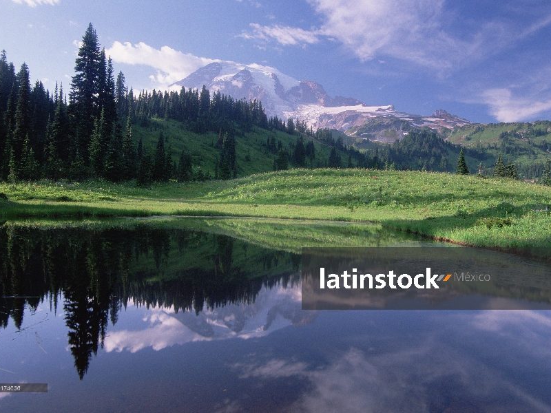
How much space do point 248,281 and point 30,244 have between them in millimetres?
10836

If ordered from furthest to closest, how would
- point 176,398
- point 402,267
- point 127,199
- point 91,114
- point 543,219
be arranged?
point 91,114 → point 127,199 → point 543,219 → point 402,267 → point 176,398

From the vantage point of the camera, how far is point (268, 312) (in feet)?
27.2

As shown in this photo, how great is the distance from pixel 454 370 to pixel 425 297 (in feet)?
14.1

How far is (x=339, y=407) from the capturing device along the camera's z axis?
4.66m

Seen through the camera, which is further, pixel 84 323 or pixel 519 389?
pixel 84 323

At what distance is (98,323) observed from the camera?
721cm

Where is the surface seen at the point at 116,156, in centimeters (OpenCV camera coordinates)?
(-2949, -922, 6214)

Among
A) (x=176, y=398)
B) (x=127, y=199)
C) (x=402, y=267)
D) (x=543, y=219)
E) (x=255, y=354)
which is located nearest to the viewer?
(x=176, y=398)

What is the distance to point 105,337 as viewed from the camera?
21.8 feet

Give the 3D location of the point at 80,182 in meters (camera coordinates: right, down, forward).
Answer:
(-31.49, -3.94, 54.34)

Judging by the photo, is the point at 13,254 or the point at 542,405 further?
the point at 13,254

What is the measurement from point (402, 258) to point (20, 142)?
269 feet

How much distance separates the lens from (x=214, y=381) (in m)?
5.14

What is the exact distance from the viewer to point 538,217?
22541 millimetres

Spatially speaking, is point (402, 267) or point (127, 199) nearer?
point (402, 267)

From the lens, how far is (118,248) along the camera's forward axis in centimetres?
1443

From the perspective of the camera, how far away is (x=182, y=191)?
2452 inches

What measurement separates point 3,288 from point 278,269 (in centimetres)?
804

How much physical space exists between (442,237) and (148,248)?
53.8 ft

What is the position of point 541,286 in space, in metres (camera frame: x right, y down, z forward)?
(8.24, 2.49, 10.49)

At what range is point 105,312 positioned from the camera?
25.3 feet

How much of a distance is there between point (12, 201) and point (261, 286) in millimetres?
35310
